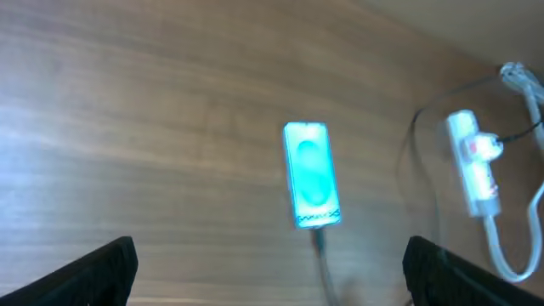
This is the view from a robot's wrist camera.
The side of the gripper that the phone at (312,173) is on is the right.
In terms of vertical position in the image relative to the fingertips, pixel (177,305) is further down.
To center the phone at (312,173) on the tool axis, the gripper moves 5.6 cm to the right and 12.4 cm down.
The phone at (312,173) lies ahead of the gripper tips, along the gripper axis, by 26.6 cm.
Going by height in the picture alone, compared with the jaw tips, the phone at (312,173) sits higher.
